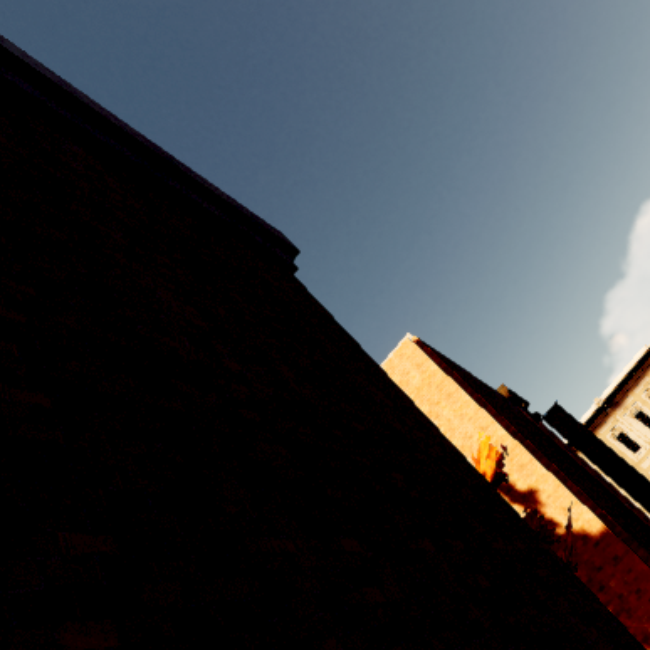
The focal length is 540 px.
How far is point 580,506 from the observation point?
1084 cm

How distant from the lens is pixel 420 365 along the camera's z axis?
45.4 feet

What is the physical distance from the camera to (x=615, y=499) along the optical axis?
1563 centimetres

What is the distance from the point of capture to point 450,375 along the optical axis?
1350 cm
